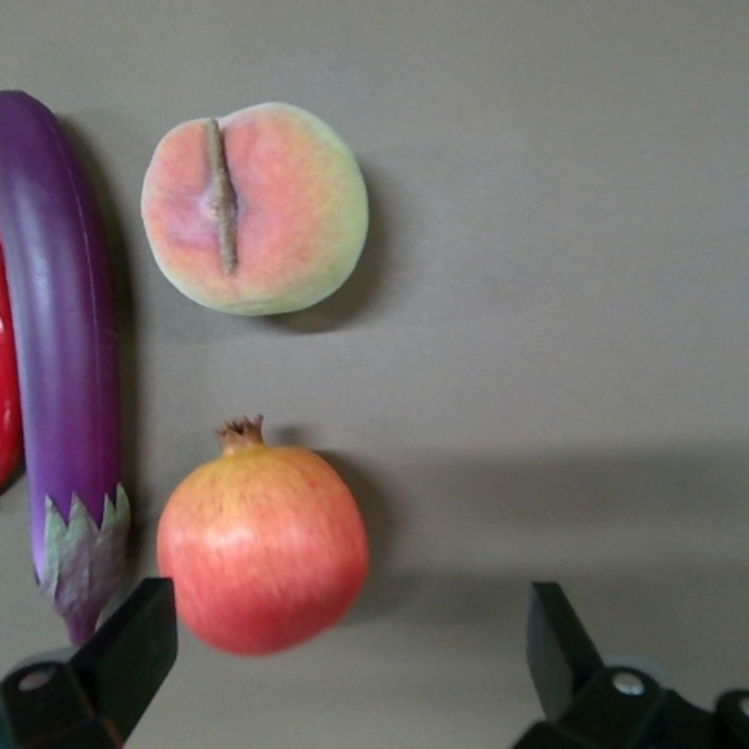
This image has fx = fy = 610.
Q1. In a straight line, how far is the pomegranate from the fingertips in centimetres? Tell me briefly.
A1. Looks like 5.5 centimetres.

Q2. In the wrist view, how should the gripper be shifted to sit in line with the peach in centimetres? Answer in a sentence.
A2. Move 3.7 centimetres left and 11.3 centimetres up to align with the peach.

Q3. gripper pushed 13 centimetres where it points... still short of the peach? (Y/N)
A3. N

